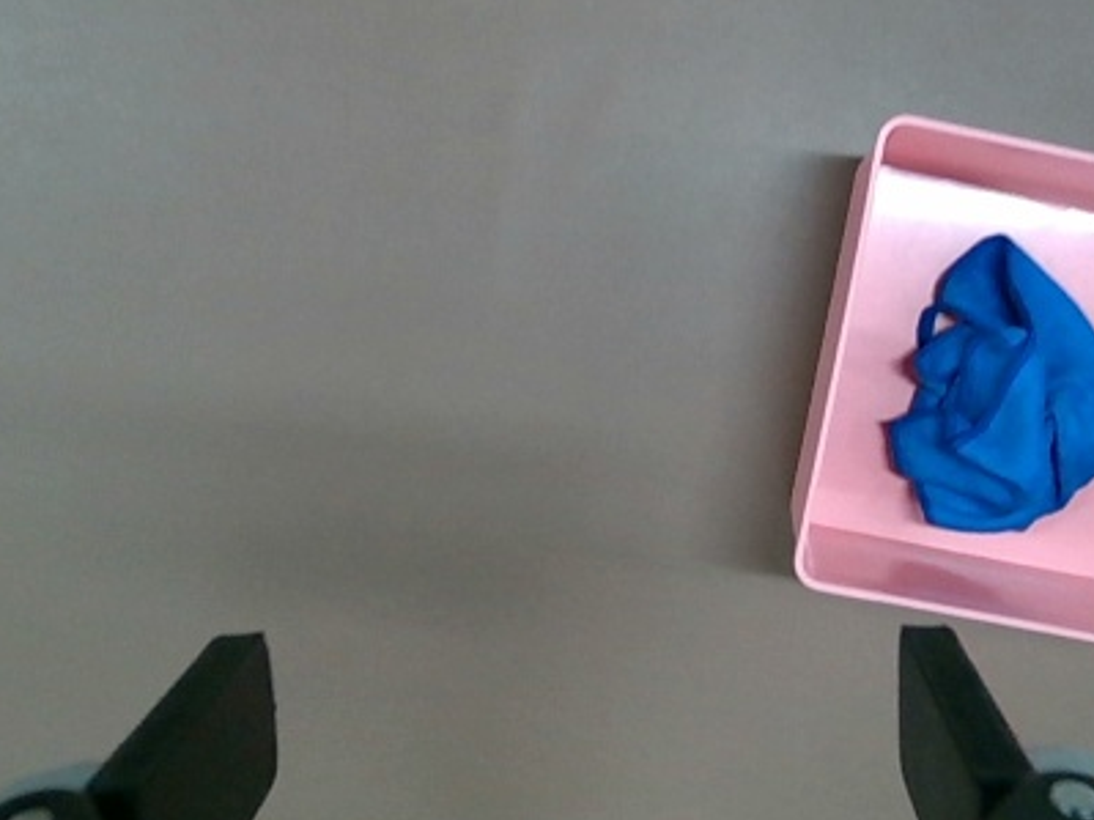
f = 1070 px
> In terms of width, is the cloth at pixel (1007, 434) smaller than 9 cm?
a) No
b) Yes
a
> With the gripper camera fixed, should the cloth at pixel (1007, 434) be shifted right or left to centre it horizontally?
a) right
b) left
b
